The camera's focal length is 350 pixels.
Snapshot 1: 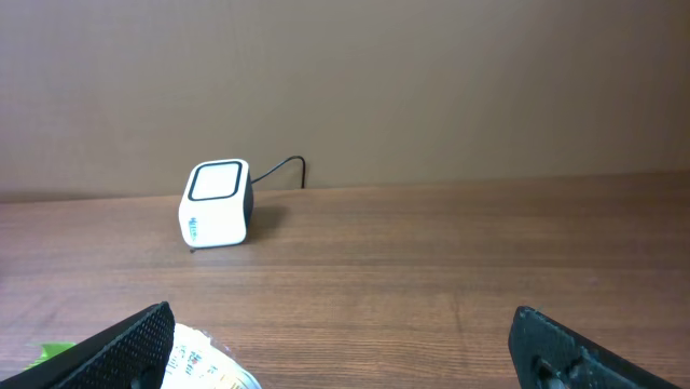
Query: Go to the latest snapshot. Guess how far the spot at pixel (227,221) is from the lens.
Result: 475 mm
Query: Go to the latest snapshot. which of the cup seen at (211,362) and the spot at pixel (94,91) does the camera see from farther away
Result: the spot at pixel (94,91)
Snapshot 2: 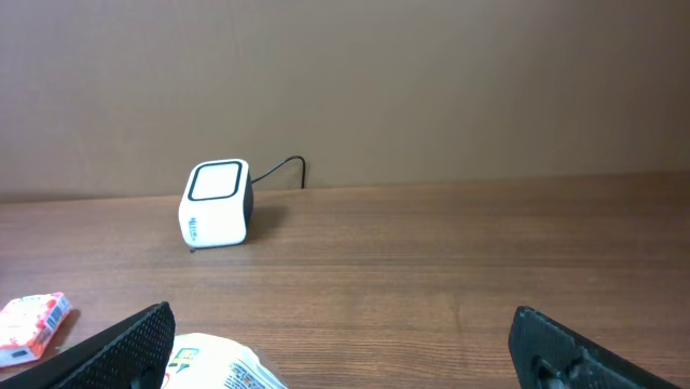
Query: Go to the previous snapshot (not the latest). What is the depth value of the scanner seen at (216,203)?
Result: 474 mm
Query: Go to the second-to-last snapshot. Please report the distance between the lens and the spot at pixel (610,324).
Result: 312 mm
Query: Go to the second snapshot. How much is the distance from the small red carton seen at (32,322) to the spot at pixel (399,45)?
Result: 561 mm
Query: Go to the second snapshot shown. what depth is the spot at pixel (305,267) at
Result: 430 mm
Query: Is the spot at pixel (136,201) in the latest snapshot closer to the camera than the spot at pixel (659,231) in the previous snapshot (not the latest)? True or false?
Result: false
